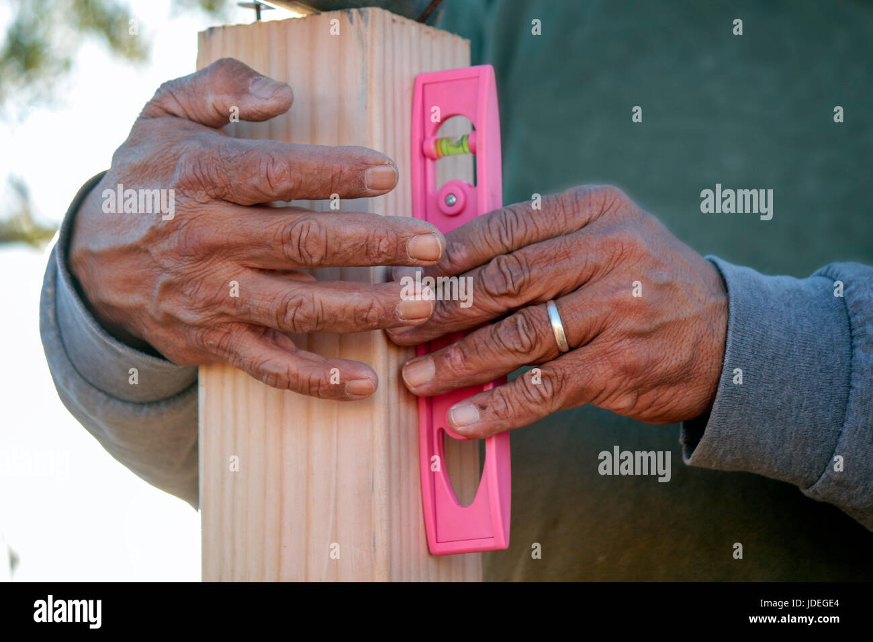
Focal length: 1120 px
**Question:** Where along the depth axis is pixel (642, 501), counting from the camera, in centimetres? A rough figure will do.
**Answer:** 64

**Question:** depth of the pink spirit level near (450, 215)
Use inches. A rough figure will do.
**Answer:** 20

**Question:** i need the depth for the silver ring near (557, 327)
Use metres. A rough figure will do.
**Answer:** 0.50

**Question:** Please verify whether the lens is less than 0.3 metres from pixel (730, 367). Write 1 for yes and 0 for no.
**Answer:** 0

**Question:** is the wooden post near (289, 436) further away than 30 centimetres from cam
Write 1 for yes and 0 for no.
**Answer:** 1

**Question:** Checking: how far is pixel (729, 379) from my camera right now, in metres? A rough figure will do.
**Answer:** 0.52

